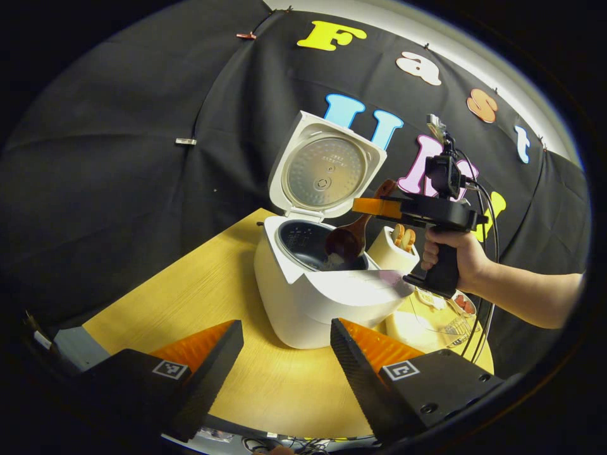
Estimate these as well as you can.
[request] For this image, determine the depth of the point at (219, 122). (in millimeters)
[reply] 697 mm
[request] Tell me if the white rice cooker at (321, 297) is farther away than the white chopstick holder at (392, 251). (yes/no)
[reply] no
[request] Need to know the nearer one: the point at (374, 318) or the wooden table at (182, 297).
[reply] the point at (374, 318)
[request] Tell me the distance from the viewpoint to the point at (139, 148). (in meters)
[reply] 0.478 m
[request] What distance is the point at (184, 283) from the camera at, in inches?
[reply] 13.8 in
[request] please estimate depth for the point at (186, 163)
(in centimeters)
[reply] 73.9 cm
